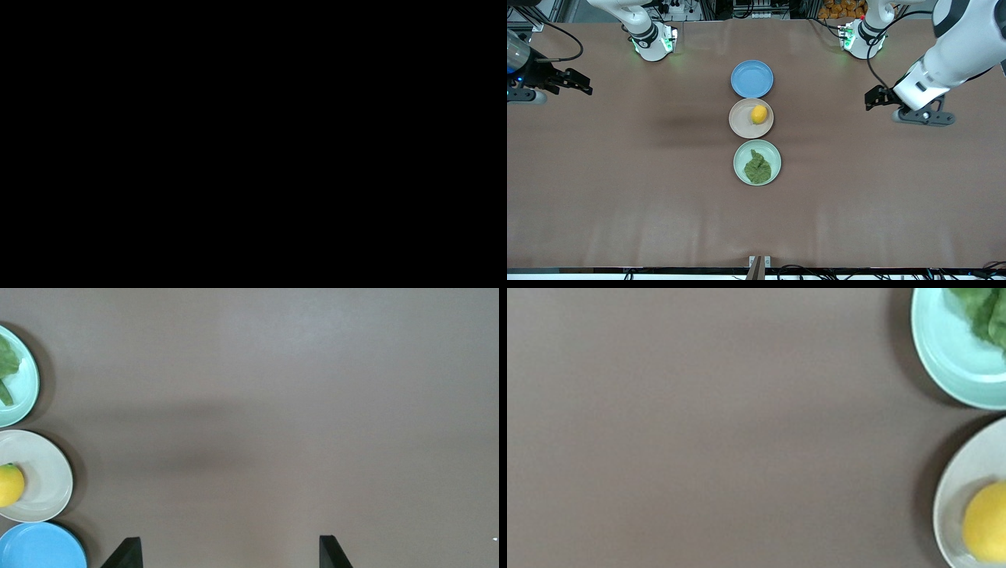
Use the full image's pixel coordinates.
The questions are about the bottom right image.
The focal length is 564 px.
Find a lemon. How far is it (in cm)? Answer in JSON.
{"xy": [1003, 520], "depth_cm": 54.1}
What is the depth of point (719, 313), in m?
0.527
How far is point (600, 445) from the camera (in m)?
0.549
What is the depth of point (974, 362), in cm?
55.3
